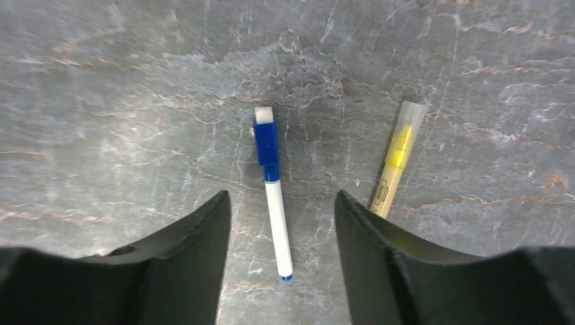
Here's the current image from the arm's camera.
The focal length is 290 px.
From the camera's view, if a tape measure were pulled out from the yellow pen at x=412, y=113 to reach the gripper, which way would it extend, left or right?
Left.

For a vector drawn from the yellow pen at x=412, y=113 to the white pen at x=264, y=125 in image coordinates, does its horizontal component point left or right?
Left.

